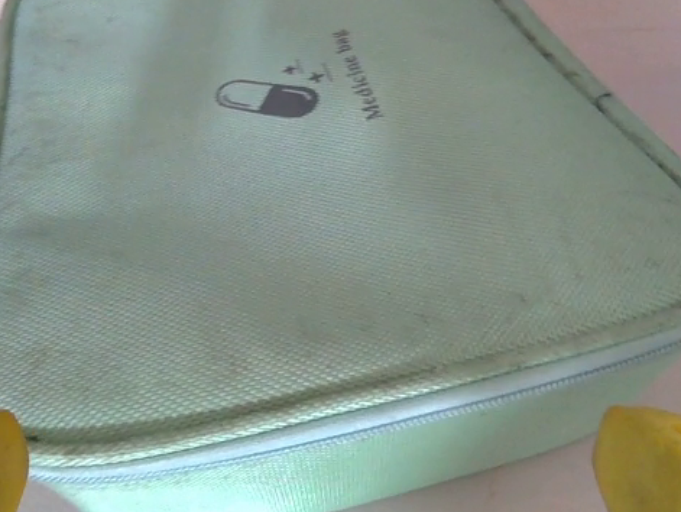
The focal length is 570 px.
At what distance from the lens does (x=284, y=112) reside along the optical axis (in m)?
0.189

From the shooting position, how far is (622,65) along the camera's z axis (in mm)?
368

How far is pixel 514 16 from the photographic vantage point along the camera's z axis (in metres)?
0.237

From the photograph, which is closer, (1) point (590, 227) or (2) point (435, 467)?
(1) point (590, 227)

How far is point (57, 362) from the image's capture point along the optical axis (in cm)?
13.1

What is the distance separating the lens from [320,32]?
0.219 m

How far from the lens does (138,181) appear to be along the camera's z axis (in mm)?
169

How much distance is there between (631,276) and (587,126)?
0.060 metres

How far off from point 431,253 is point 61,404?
0.097 m

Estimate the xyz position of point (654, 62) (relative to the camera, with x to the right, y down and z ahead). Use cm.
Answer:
(20.0, -12.4, 37.0)

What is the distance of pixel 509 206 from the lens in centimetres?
16.4

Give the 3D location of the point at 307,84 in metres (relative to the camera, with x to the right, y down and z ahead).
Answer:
(-0.012, -0.061, 0.198)

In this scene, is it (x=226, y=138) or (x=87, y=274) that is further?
(x=226, y=138)

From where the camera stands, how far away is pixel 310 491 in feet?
0.554

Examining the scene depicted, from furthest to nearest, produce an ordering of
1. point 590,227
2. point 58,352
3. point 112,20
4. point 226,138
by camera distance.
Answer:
point 112,20 → point 226,138 → point 590,227 → point 58,352

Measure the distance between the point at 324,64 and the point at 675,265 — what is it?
12.9 centimetres

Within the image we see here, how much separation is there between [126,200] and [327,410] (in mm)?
86

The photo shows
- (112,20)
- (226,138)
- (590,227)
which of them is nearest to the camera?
(590,227)

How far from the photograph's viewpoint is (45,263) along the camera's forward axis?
0.151 meters

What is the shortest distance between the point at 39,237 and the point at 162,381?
0.064m

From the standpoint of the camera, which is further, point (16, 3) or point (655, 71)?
point (655, 71)

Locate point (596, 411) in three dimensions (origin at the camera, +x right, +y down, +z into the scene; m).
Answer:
(0.080, 0.049, 0.187)

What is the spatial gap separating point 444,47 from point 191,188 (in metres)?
0.112
